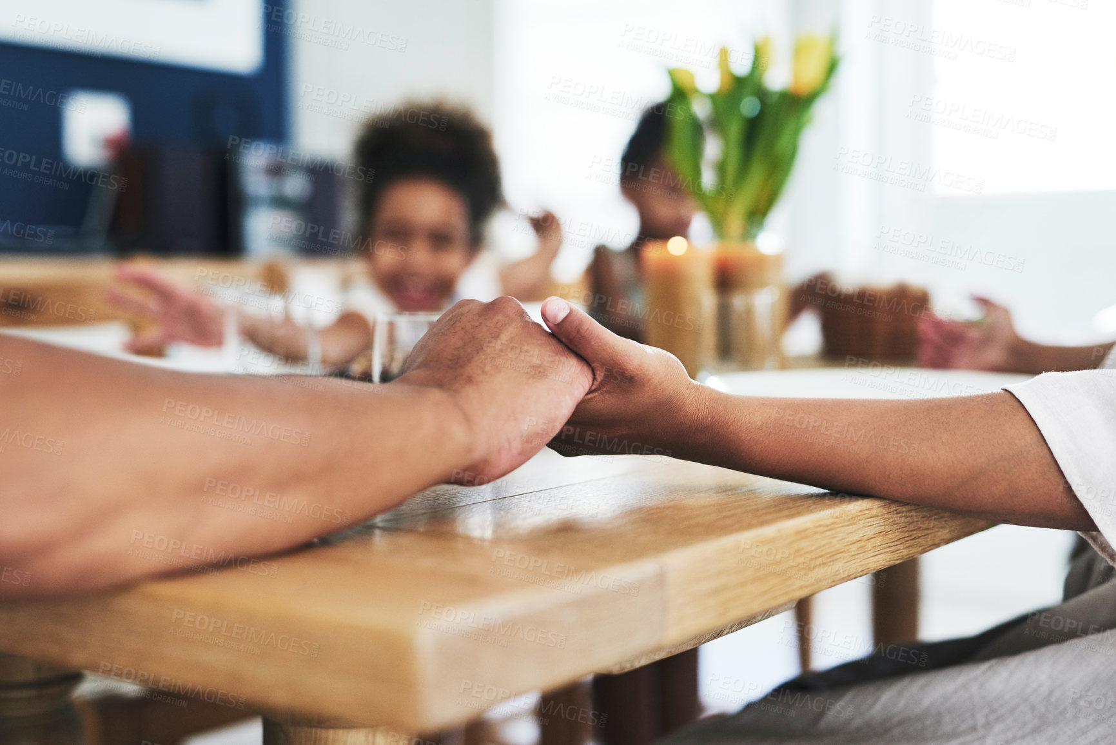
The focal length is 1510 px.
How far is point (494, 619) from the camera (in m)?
0.832
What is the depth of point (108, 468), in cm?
85.6
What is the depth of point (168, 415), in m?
0.875
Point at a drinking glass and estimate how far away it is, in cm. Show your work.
Location: (396, 342)
Endpoints: (372, 380), (416, 313)
Size in the image = √((416 − 372)² + (380 − 313)²) = 80 px
Real size ≈ 6.3 cm
Depth = focal length × real size ÷ size in the image = 1510 × 6.3 ÷ 80 = 118.9 cm
